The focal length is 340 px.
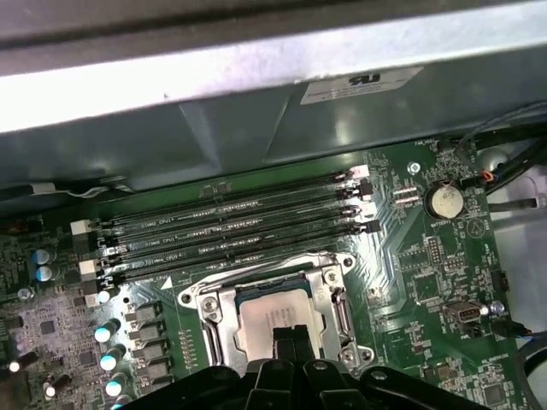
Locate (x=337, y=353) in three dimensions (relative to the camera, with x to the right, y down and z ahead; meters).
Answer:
(0.037, 0.081, 0.190)

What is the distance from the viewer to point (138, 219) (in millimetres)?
185

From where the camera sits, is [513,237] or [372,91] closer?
[372,91]

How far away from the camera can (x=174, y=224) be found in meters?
0.187

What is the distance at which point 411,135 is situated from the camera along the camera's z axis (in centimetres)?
19.6

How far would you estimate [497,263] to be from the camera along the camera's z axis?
0.209m

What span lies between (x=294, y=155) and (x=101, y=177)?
0.313 feet

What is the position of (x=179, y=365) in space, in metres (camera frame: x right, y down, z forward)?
(-0.051, 0.087, 0.187)

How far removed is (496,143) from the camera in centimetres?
22.7

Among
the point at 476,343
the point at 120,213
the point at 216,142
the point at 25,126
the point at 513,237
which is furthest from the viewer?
the point at 513,237

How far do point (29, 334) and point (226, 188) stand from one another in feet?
0.430

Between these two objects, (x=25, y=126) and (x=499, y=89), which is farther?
(x=499, y=89)

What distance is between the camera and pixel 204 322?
18.4 cm

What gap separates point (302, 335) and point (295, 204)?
75 mm

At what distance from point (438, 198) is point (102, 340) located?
0.202m

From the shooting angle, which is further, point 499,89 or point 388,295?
point 388,295

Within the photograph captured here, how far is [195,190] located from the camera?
190mm

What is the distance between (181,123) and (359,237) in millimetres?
136

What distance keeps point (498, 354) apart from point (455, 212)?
0.308ft

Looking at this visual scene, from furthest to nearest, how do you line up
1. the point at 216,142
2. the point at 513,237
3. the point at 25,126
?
the point at 513,237, the point at 216,142, the point at 25,126

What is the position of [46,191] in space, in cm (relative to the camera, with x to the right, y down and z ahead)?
(-9.5, -0.7, 14.2)

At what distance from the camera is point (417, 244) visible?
204mm

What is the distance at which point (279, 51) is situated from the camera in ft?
0.151
